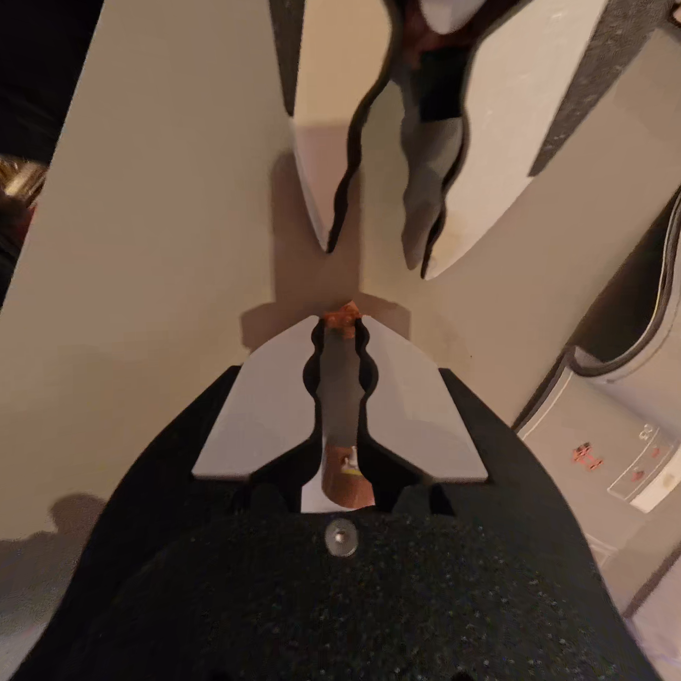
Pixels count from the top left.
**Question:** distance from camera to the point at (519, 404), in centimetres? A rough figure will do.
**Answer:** 18 cm

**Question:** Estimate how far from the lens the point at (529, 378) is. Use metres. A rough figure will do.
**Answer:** 0.18 m

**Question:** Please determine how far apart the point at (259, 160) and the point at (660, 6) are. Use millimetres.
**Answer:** 143 mm

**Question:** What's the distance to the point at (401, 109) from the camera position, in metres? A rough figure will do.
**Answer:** 0.15 m

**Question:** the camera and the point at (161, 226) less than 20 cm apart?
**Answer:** yes

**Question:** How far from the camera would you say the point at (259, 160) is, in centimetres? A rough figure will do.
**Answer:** 15 cm

